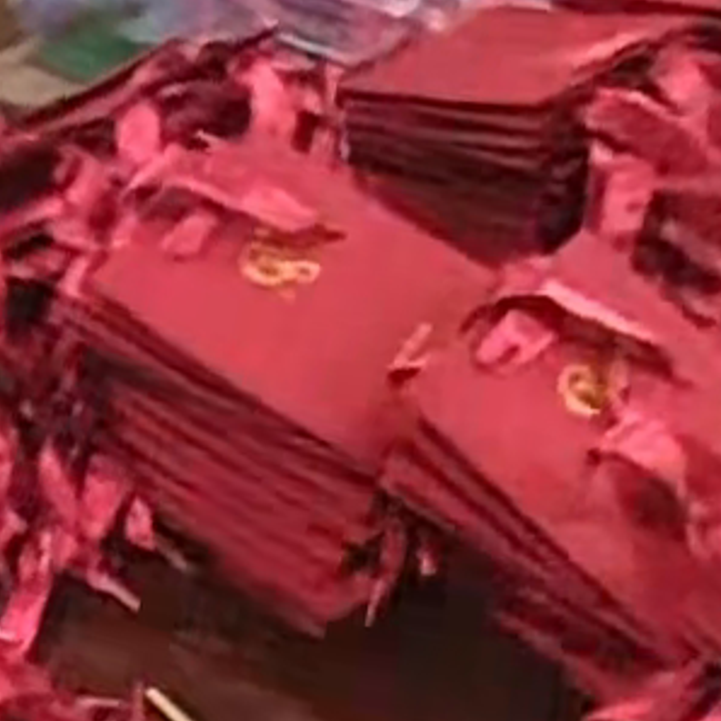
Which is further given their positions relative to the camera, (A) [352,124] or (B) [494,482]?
(A) [352,124]

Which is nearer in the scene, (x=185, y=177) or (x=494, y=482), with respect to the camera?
(x=494, y=482)

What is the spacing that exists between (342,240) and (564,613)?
0.638ft

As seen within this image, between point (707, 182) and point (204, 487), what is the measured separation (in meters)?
0.309

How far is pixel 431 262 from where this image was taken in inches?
27.17

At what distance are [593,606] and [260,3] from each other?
62.1 cm

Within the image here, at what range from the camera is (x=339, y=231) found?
0.693 metres

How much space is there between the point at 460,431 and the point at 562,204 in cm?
23.5

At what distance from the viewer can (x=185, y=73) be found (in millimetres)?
817

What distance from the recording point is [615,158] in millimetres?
787

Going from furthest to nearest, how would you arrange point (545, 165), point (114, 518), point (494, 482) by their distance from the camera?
point (545, 165) → point (114, 518) → point (494, 482)

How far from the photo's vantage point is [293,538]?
2.099ft

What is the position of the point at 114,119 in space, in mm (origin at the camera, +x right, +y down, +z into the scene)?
(-125, -122, 801)

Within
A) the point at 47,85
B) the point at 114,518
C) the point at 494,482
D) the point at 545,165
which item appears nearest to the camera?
the point at 494,482

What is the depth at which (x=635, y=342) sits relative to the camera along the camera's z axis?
63.3cm

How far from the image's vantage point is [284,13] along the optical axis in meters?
1.059

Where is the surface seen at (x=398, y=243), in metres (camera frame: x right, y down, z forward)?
(0.016, -0.051, 0.692)

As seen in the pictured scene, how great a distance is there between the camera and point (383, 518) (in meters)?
0.617

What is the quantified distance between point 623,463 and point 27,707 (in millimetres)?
230

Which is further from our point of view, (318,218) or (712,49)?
(712,49)

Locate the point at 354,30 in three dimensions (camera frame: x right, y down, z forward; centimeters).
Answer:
(-0.5, -21.2, 103.5)

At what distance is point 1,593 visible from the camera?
661 millimetres

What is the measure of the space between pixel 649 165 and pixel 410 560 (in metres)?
0.268
